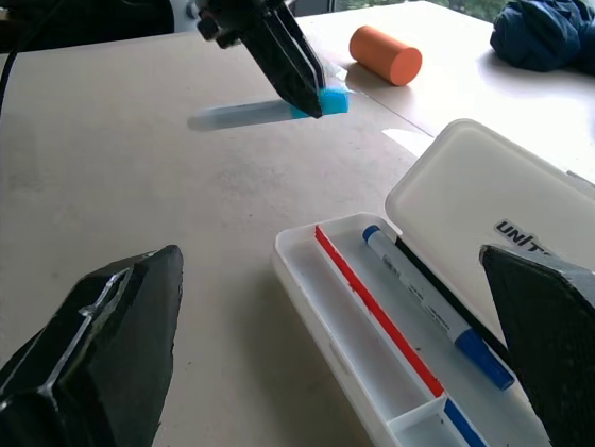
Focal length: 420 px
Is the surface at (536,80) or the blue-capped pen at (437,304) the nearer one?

the blue-capped pen at (437,304)

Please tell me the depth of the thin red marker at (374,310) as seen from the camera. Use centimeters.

24.8 cm

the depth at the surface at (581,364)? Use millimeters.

68 mm

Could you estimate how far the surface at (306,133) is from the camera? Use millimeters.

411 mm

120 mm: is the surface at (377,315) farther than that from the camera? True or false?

true

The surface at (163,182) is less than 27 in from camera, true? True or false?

true

